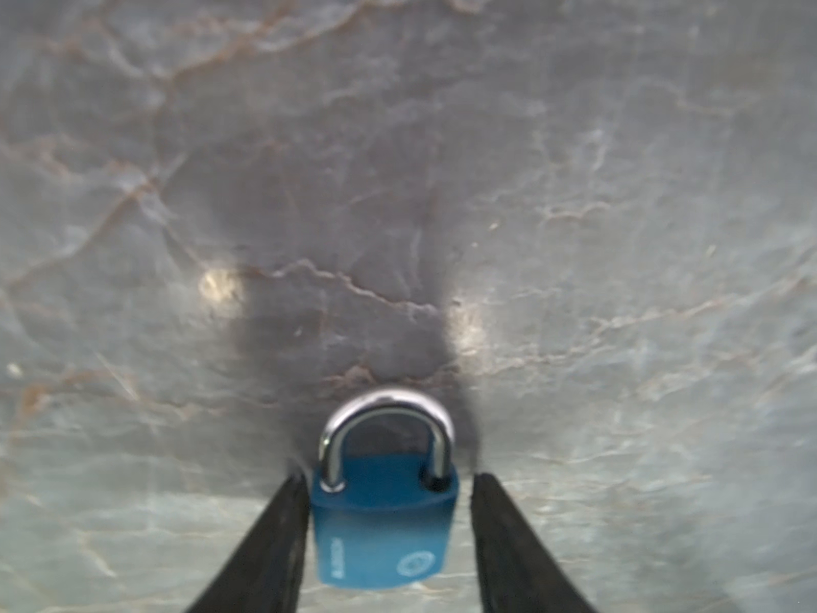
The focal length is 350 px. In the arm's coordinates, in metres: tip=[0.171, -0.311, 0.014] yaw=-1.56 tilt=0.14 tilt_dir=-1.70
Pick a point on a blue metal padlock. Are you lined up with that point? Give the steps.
Blue metal padlock: pixel (381, 499)
Where the gripper would land: (379, 501)
Offset right in the picture ≈ 0.000 m
Offset up in the picture ≈ 0.007 m
Picture right, in the arm's axes = (cos(yaw), sin(yaw)) = (cos(-1.56), sin(-1.56)) = (0.011, -1.000)
Picture up, in the arm's axes = (-sin(yaw), cos(yaw)) = (1.000, 0.011)
Move = offset right · picture right + offset up · picture up = 0.000 · (0.011, -1.000) + 0.007 · (1.000, 0.011) = (0.007, 0.000) m
Goal = tip + move = (0.171, -0.311) + (0.007, 0.000) = (0.178, -0.311) m
Length of the move = √(0.007² + 0.000²) = 0.007 m
Lined up (within 0.02 m)? 0.007 < 0.02, so yes
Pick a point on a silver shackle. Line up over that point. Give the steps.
Silver shackle: pixel (388, 401)
Where the gripper would land: (379, 501)
Offset right in the picture ≈ 0.002 m
Offset up in the picture ≈ 0.030 m
Picture right, in the arm's axes = (cos(yaw), sin(yaw)) = (cos(-1.56), sin(-1.56)) = (0.011, -1.000)
Picture up, in the arm's axes = (-sin(yaw), cos(yaw)) = (1.000, 0.011)
Move = offset right · picture right + offset up · picture up = 0.002 · (0.011, -1.000) + 0.030 · (1.000, 0.011) = (0.030, -0.002) m
Goal = tip + move = (0.171, -0.311) + (0.030, -0.002) = (0.201, -0.313) m
Length of the move = √(0.030² + (-0.002)²) = 0.030 m
Lined up before moving (within 0.02 m)? 0.030 ≥ 0.02, so no
